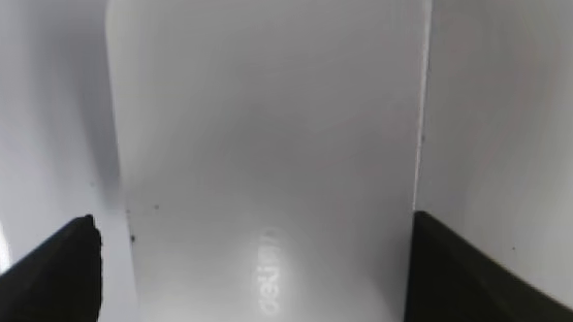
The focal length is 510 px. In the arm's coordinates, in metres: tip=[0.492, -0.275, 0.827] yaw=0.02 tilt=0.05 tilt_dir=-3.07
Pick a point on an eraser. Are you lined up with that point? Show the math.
Eraser: at (265, 170)
Where the gripper would land: (247, 247)
Error right in the image ≈ 0.004 m
Error up in the image ≈ 0.023 m
Image right, in the arm's axes = (cos(yaw), sin(yaw)) = (cos(0.02), sin(0.02)) = (1.000, 0.020)
Image up, in the arm's axes = (-sin(yaw), cos(yaw)) = (-0.020, 1.000)
Move = error right * image right + error up * image up = 0.004 * (1.000, 0.020) + 0.023 * (-0.020, 1.000) = (0.004, 0.023) m
New position = tip + move = (0.492, -0.275) + (0.004, 0.023) = (0.496, -0.252) m
Distance to move = sqrt(0.004^2 + 0.023^2) = 0.023 m
Lined up (within 0.02 m)? 0.023 >= 0.02, so no
